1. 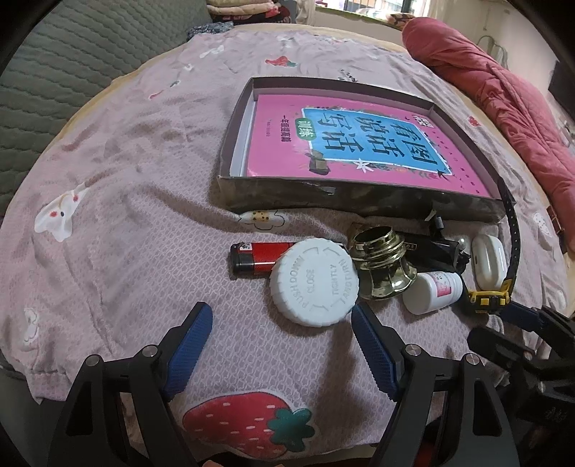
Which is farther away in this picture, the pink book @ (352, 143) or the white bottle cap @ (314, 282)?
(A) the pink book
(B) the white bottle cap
(A)
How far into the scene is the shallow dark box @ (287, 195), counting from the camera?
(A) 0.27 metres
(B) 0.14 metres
(B)
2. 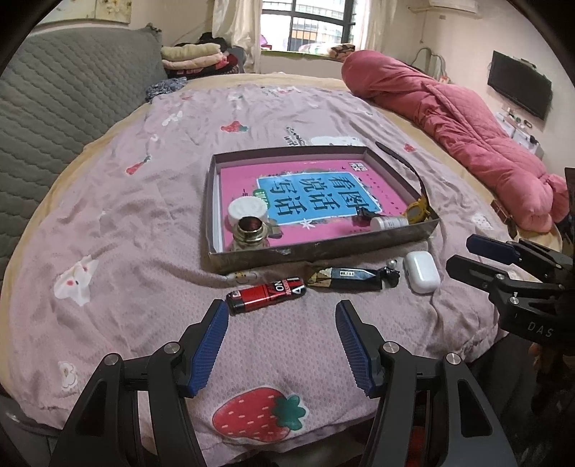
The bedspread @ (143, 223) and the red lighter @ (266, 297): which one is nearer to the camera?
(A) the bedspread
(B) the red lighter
(B)
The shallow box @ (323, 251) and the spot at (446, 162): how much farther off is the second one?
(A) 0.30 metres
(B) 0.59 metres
(A)
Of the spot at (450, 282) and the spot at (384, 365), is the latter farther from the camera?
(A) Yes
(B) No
(B)
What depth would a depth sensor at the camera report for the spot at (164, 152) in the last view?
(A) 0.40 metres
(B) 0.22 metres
(A)
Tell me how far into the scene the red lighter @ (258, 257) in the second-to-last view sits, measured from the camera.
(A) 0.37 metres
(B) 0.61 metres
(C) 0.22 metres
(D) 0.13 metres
(D)
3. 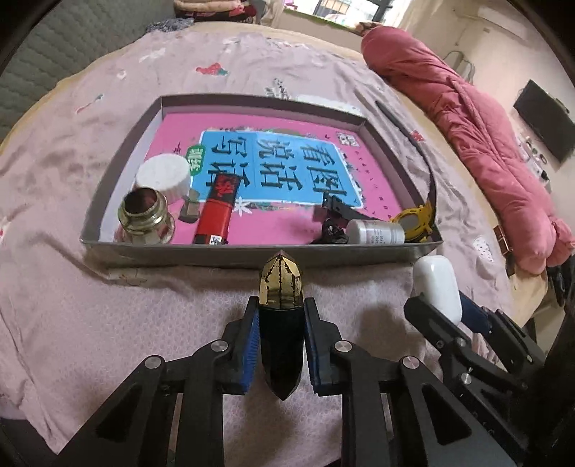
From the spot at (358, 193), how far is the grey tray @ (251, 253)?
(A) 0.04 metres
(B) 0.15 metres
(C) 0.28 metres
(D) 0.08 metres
(B)
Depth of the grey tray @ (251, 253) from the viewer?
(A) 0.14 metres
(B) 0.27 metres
(A)
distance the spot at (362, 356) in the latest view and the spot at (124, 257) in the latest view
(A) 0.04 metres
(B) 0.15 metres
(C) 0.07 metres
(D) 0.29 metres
(B)
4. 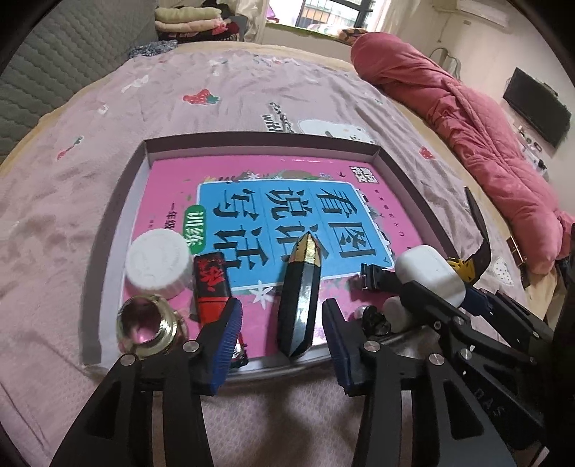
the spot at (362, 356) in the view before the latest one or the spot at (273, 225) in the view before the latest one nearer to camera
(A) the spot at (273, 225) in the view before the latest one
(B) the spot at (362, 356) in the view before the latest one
(B)
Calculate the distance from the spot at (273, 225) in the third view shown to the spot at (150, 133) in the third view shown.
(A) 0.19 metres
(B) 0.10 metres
(A)
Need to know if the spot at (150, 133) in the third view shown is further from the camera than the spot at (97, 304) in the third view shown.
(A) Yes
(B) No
(A)
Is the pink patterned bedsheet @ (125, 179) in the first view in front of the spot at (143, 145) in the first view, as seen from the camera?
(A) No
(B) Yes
(B)
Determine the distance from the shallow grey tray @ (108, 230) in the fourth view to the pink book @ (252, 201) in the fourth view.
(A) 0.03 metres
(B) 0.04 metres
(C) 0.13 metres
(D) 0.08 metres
(C)
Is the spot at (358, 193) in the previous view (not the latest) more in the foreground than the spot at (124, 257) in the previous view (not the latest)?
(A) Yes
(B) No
(B)
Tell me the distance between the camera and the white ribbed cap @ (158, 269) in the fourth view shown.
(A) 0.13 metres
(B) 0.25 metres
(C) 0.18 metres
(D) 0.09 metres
(A)
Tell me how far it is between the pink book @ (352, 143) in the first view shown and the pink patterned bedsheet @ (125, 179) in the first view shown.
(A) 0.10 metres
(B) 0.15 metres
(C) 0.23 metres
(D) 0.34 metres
(C)
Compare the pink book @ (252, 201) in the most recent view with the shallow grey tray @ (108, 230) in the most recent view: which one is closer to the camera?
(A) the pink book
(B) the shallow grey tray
(B)
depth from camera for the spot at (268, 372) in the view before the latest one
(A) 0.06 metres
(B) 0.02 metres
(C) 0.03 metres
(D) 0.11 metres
(D)
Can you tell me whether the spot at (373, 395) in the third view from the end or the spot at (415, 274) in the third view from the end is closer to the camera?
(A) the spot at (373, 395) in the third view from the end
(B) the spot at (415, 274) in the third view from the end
(A)
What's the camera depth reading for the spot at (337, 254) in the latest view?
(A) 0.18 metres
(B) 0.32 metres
(A)
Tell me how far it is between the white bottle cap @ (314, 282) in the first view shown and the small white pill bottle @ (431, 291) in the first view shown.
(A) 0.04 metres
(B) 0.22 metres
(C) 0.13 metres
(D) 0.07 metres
(D)
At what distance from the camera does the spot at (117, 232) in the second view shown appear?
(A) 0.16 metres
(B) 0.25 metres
(B)
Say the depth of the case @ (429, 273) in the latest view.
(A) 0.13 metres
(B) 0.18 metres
(A)
